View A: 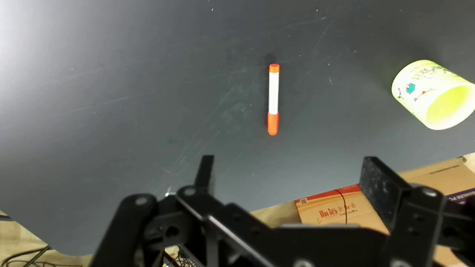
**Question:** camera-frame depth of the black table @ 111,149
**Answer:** about 20.8 inches

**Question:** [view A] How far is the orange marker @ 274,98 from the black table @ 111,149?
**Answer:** about 12.8 inches

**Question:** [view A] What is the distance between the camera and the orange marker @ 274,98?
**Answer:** about 18.8 inches

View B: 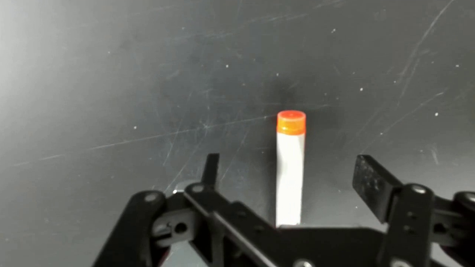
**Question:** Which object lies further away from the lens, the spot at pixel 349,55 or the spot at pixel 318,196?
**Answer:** the spot at pixel 318,196

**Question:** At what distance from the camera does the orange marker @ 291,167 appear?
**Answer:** about 6.4 inches

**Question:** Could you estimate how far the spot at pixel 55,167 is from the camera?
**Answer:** about 6.7 inches

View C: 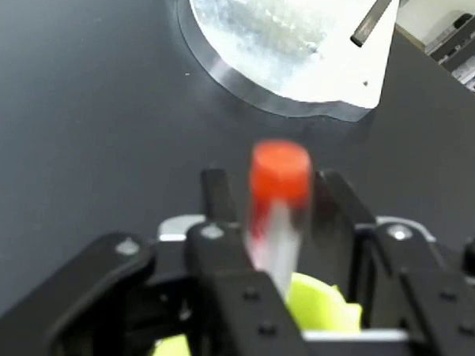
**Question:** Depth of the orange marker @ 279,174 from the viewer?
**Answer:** about 6.6 inches

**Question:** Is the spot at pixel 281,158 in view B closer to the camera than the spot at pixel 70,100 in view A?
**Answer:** yep

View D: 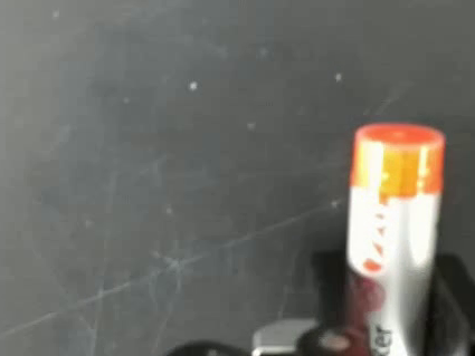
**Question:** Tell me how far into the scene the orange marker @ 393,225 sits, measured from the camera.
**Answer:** about 6.1 inches

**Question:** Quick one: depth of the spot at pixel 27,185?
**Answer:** about 6.7 inches

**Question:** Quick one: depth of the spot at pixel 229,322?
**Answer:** about 7.1 inches

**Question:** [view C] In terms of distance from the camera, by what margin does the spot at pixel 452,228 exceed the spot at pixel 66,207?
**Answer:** about 6.0 inches

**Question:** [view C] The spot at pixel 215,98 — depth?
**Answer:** about 15.3 inches

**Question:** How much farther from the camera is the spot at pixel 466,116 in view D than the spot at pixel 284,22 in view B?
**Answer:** 0.9 inches

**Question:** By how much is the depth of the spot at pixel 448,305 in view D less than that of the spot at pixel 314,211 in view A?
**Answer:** 60.2 inches

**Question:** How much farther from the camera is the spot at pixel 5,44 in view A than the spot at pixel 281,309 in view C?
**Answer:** 11.7 inches

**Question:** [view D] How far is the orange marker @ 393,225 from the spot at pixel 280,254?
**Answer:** about 1.2 inches

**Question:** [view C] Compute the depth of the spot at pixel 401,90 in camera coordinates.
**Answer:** about 19.9 inches

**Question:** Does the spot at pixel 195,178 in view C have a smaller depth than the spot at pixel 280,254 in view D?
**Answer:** nope

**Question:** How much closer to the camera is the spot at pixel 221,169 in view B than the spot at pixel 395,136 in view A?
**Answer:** 16.2 inches

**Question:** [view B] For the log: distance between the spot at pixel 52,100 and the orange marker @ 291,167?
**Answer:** about 5.5 inches

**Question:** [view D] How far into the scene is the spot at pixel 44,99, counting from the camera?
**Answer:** about 6.5 inches

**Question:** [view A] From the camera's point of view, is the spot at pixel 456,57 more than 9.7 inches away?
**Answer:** yep

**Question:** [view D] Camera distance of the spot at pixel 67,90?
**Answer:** about 6.5 inches

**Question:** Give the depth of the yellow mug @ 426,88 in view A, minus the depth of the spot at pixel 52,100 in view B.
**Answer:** 11.0 inches

